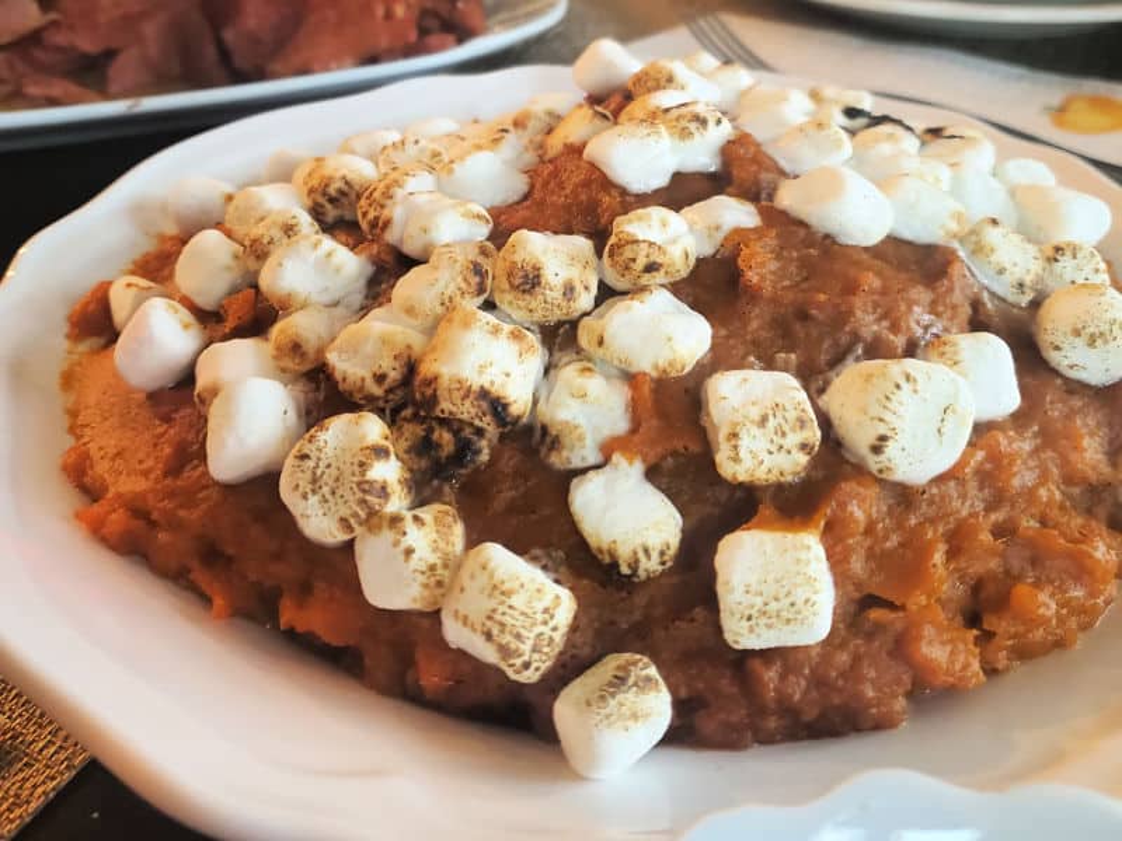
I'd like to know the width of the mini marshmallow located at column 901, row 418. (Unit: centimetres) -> 1.5 cm
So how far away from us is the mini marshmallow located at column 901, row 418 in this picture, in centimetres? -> 16.2 cm
